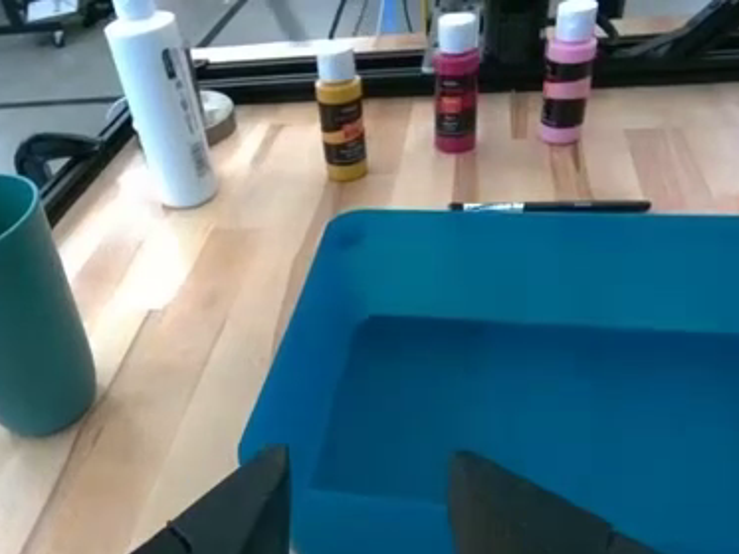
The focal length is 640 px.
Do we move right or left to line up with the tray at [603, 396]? Looks like right.
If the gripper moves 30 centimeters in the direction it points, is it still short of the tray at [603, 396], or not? nope
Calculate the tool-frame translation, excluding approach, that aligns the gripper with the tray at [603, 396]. Go 13.6 centimeters right and 7.1 centimeters down.
